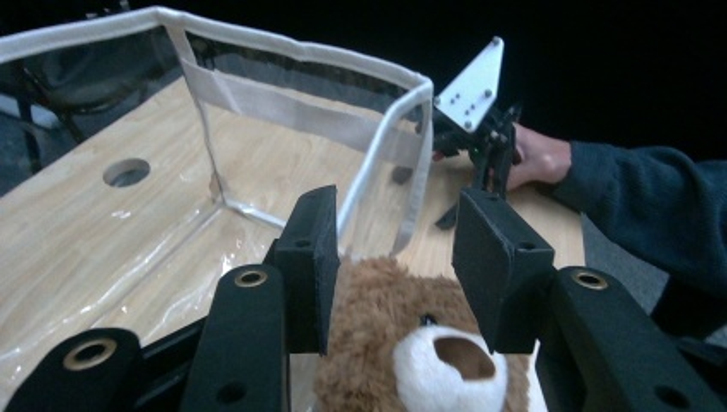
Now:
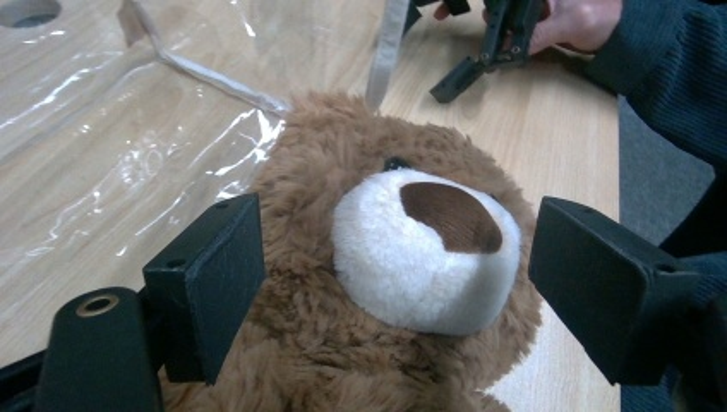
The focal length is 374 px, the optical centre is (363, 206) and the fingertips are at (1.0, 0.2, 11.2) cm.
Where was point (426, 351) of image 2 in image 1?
out of view
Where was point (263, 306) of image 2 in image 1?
out of view
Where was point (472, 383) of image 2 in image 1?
out of view
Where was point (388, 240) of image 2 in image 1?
[429, 375]
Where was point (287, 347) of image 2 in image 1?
out of view
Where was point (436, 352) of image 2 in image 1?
out of view
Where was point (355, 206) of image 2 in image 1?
[408, 354]
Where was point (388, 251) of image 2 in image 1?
[430, 382]
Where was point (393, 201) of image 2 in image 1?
[430, 351]
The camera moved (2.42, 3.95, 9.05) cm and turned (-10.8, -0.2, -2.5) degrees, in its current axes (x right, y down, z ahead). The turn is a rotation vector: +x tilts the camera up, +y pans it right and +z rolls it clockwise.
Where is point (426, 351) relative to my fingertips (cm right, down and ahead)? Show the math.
In image 1: out of view, so can't triangulate
Depth by eye ≈ 11.6 cm
Right of the camera = (x - centre x) × depth / focal length = (426 - 363) × 11.6 / 374 = 2.0 cm
Down from the camera = (y - centre y) × depth / focal length = (351 - 206) × 11.6 / 374 = 4.5 cm
Offset = (right, down, depth) - fingertips = (2.0, 4.5, 11.6) - (1.0, 0.2, 11.2) = (1.0, 4.3, 0.4) cm
Between the fingers? no
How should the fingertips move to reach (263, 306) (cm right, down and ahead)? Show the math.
In image 1: out of view, so can't triangulate
Depth by eye ≈ 11.3 cm
Right of the camera = (x - centre x) × depth / focal length = (263 - 363) × 11.3 / 374 = -3.0 cm
Down from the camera = (y - centre y) × depth / focal length = (306 - 206) × 11.3 / 374 = 3.0 cm
Offset = (right, down, depth) - fingertips = (-3.0, 3.0, 11.3) - (1.0, 0.2, 11.2) = (-4.0, 2.8, 0.1) cm
Between the fingers? no
